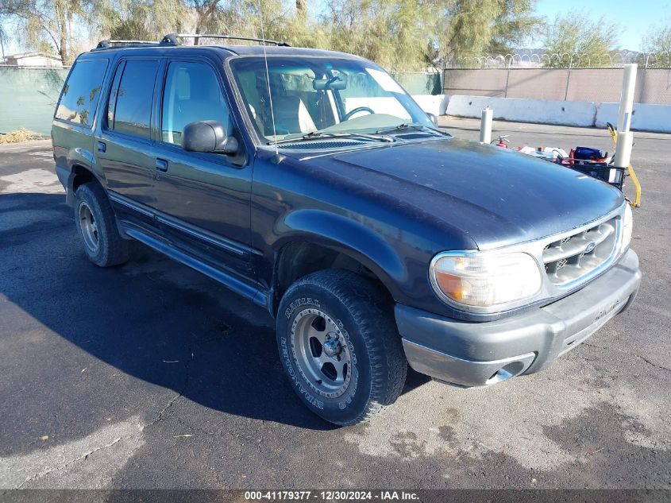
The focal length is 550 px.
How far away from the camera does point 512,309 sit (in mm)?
2418

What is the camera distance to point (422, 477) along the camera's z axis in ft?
8.63

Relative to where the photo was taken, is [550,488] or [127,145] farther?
[127,145]

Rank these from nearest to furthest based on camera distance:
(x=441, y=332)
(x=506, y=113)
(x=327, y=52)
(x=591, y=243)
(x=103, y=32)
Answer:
(x=441, y=332) < (x=591, y=243) < (x=327, y=52) < (x=103, y=32) < (x=506, y=113)

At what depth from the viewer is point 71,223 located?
23.5 feet

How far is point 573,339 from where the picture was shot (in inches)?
103

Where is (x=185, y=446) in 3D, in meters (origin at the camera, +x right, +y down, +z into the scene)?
(-0.78, 1.02, 2.85)

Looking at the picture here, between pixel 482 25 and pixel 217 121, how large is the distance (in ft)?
106

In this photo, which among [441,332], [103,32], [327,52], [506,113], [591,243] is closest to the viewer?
[441,332]

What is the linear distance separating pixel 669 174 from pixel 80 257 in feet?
33.4

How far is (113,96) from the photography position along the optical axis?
4.64 metres

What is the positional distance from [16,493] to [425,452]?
1965 millimetres

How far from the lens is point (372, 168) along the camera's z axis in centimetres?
295

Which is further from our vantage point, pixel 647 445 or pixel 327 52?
pixel 327 52

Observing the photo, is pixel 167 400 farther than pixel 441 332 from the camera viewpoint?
Yes

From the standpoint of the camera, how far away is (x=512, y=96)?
2770cm

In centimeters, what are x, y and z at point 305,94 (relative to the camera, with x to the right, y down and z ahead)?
(-20, -106, 369)

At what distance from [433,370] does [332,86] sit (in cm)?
226

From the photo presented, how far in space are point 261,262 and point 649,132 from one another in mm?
19854

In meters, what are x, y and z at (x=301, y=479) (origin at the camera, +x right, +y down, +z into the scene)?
(-0.16, 1.09, 2.62)

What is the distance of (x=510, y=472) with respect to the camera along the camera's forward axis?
8.74ft

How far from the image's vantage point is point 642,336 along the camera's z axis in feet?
13.0

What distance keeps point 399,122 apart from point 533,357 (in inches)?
83.0
